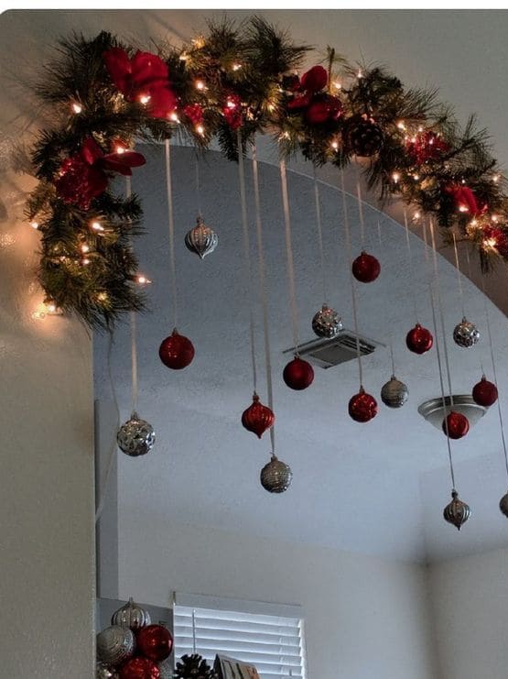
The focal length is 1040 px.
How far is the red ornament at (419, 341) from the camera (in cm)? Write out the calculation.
Edges: (419, 323), (419, 354)
Real span ≈ 5.9 cm
Span in pixels = 354 - 323 = 31 px
Depth = focal length * real span / span in pixels = 1040 * 5.9 / 31 = 197.9 cm
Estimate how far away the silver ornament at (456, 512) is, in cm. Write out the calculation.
Edges: (453, 489), (459, 530)
Real span ≈ 8.6 cm
Span in pixels = sqrt((459 - 453)^2 + (530 - 489)^2) = 41 px
Depth = focal length * real span / span in pixels = 1040 * 8.6 / 41 = 218.1 cm
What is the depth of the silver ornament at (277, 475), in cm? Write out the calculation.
Edges: (275, 456), (275, 494)
Real span ≈ 5.6 cm
Span in pixels = 494 - 456 = 38 px
Depth = focal length * real span / span in pixels = 1040 * 5.6 / 38 = 153.3 cm
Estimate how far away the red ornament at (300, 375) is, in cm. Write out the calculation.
Edges: (298, 356), (298, 391)
Real span ≈ 5.4 cm
Span in pixels = 391 - 356 = 35 px
Depth = focal length * real span / span in pixels = 1040 * 5.4 / 35 = 160.5 cm
